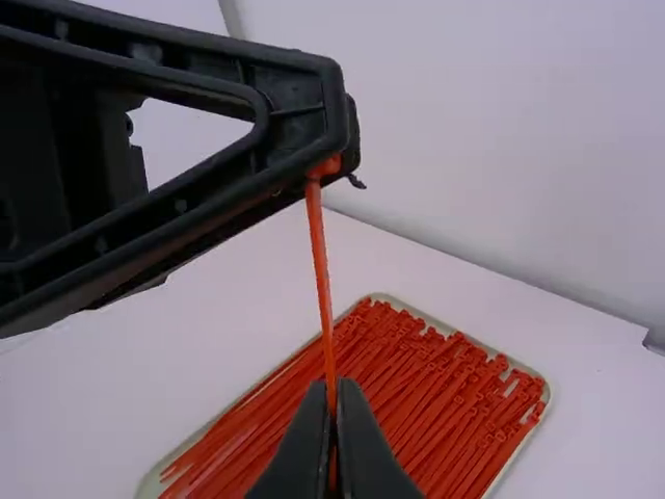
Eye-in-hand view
- At what distance from the camera does the spot at pixel (611, 271) appear?
a) 47.5 centimeters
b) 74.4 centimeters
- a
- Of the spot at pixel (3, 319) and the spot at pixel (637, 429), which is a longer way from the camera?
a) the spot at pixel (637, 429)
b) the spot at pixel (3, 319)
- a
- If I'm looking through this camera, how far away is the spot at pixel (459, 327)?
a) 75.8 centimeters
b) 34.0 centimeters
c) 50.7 centimeters
- c
- 15 centimeters: is the spot at pixel (595, 480) farther than that from the camera?
a) No
b) Yes
- b
